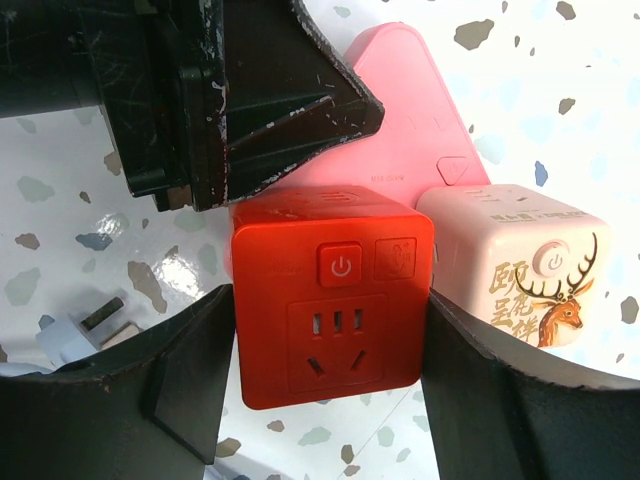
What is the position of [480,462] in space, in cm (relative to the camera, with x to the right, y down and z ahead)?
(3.2, 4.5, 8.2)

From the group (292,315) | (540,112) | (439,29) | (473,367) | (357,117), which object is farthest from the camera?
(540,112)

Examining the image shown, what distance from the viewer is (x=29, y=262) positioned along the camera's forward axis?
0.19 meters

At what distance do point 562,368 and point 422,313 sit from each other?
0.05 meters

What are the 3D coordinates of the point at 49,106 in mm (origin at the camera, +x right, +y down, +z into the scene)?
(-69, -35, 96)

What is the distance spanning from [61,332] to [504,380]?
18.1cm

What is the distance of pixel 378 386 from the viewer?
0.413 ft

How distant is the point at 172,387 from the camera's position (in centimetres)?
8.8

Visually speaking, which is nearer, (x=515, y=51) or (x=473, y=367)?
(x=473, y=367)

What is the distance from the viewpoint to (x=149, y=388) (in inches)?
3.03

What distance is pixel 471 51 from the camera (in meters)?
0.22

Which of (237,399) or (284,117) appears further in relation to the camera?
(237,399)

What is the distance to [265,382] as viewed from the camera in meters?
0.12

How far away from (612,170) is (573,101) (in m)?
0.05

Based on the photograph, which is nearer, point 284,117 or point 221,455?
point 284,117

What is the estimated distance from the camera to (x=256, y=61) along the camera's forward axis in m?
0.11

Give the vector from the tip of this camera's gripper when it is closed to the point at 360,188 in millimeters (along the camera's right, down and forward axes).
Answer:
(15, -42, 16)

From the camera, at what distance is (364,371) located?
123mm

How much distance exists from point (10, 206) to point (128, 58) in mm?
146

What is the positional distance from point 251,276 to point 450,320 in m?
0.05

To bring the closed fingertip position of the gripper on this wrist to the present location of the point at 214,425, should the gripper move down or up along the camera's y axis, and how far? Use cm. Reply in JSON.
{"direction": "down", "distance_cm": 3.6}

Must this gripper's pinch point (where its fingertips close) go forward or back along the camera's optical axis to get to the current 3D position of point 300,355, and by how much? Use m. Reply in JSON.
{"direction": "back", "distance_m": 0.033}

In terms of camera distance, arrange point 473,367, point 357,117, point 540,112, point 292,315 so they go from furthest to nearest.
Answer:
point 540,112, point 357,117, point 292,315, point 473,367

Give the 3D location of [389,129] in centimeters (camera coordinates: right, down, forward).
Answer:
(2.7, -5.0, 16.9)

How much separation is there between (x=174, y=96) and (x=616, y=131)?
267mm

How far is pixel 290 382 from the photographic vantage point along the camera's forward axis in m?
0.12

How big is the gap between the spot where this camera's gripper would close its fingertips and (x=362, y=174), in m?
0.06
